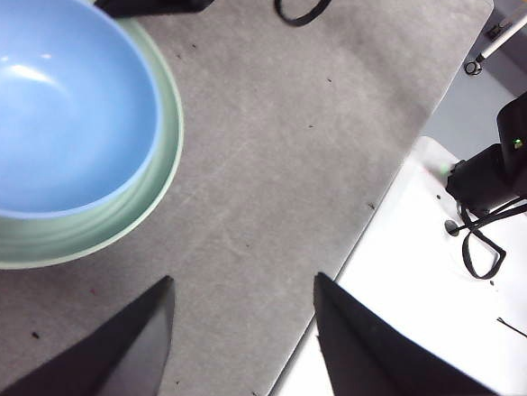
Prompt: Give me the side offset to the blue bowl seen at <55, 95>, measured from the fingertips.
Response: 0.128 m left

Prompt: After going 0.23 m forward, am I still short of the blue bowl seen at <55, 95>? Return a boolean.
Response: false

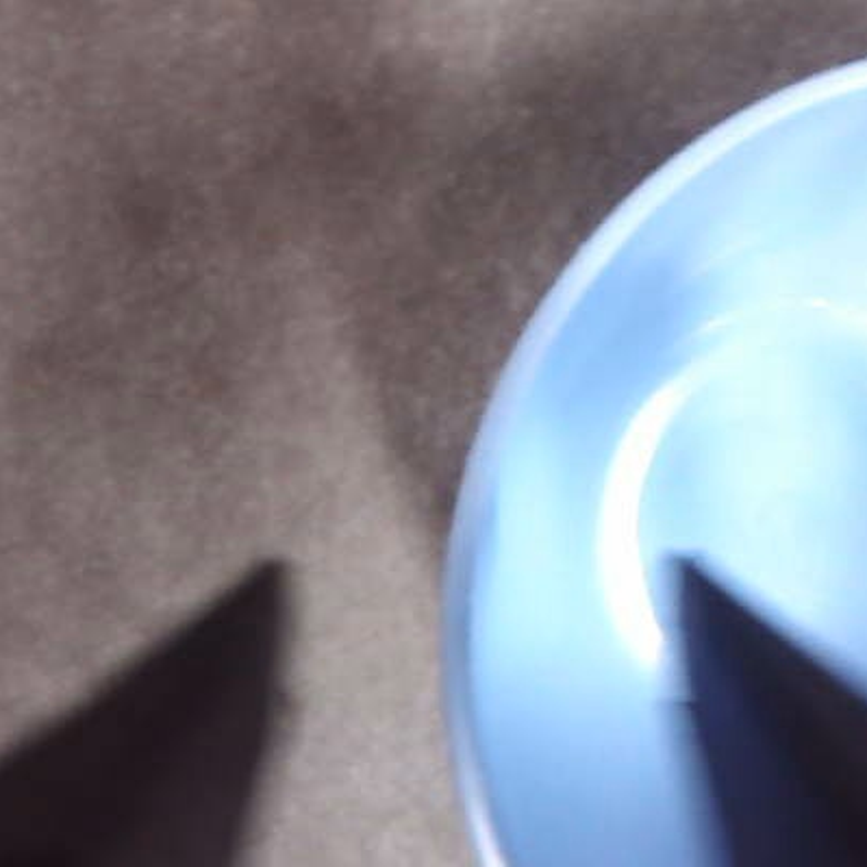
Prompt: Give me the side offset to the blue bowl seen at <844, 366>, measured from the fingertips.
Response: 0.058 m right

Prompt: After going 0.02 m forward, am I still short of the blue bowl seen at <844, 366>? Return a boolean.
Response: true

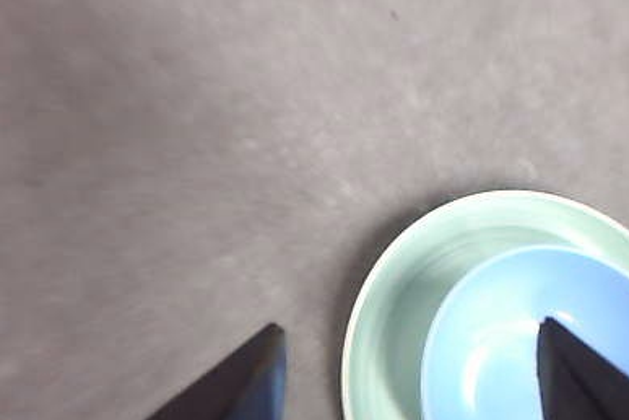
Prompt: Give me the side offset to the blue bowl seen at <478, 380>, measured from the fingertips.
Response: 0.033 m right

Prompt: After going 0.1 m forward, am I still short of the green plate seen at <475, 228>? Return a boolean.
Response: true

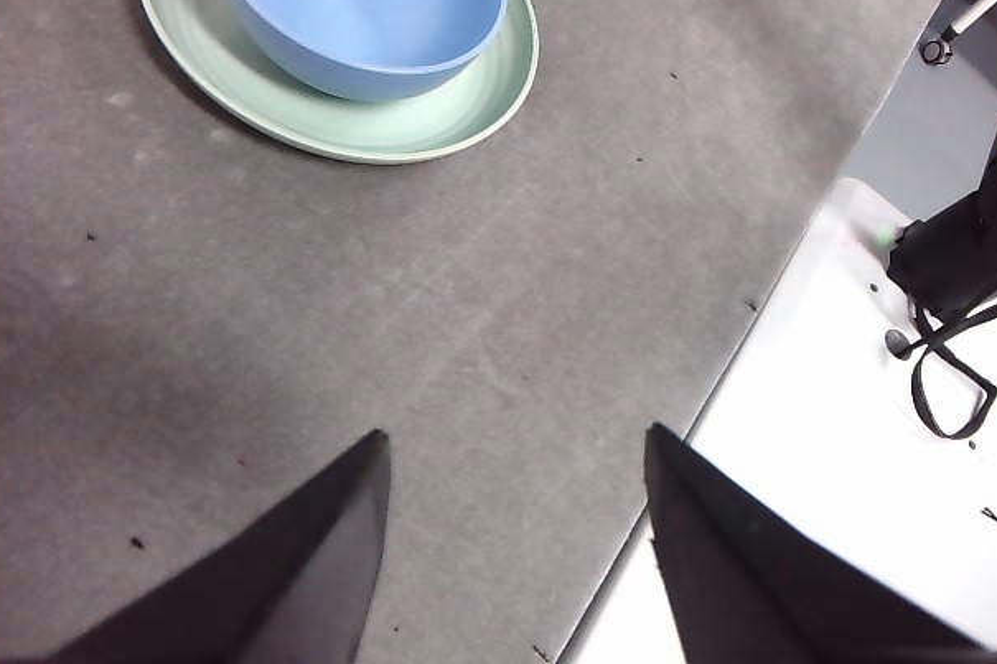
Prompt: Give me the side offset to the green plate seen at <444, 121>, measured from the fingertips.
Response: 0.041 m left

Prompt: After going 0.2 m forward, am I still short of the green plate seen at <444, 121>? Return a boolean.
Response: true

